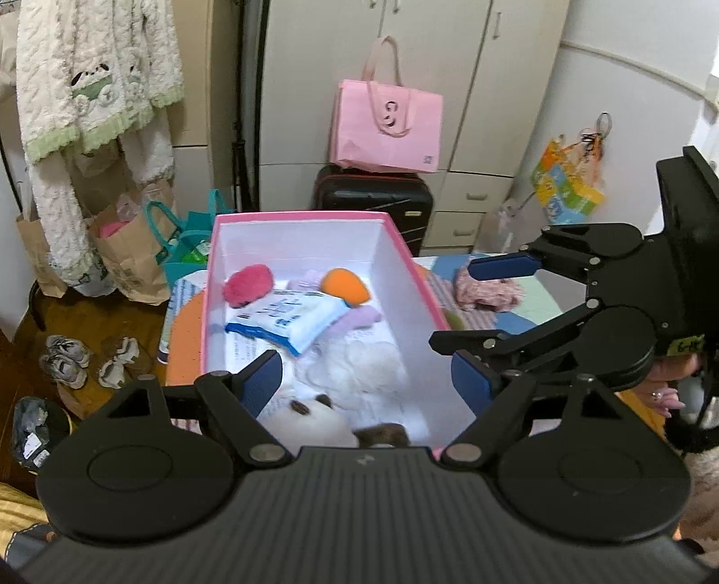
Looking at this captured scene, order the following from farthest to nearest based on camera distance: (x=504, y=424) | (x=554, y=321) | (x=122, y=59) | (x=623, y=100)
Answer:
(x=623, y=100) > (x=122, y=59) > (x=554, y=321) > (x=504, y=424)

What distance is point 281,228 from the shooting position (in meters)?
0.38

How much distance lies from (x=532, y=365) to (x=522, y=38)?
122.3 centimetres

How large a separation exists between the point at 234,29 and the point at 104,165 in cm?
66.2

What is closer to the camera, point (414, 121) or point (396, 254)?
point (396, 254)

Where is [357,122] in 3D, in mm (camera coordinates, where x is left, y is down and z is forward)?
(17, -437, 882)

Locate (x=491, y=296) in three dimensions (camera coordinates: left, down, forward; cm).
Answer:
(-17.2, 2.6, 42.7)

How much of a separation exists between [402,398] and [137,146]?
1.04 m

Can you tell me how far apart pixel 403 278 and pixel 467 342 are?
183 millimetres

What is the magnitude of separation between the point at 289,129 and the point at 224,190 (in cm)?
42.7

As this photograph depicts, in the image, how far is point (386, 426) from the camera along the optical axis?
30.1 centimetres

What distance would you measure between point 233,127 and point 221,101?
153mm

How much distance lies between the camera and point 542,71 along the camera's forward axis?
3.117 ft

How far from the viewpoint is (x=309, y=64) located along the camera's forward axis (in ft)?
2.70

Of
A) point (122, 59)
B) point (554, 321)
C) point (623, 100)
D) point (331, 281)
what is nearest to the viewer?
point (554, 321)

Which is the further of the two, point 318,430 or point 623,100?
point 623,100

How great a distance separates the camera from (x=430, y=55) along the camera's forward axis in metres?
0.87

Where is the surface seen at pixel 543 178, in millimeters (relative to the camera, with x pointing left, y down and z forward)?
(-624, -342, 1005)

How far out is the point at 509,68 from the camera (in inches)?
36.75

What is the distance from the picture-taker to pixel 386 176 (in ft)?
3.27

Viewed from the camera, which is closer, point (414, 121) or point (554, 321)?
point (554, 321)

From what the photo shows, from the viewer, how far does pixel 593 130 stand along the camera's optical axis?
2.731ft

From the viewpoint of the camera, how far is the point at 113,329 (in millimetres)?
1004
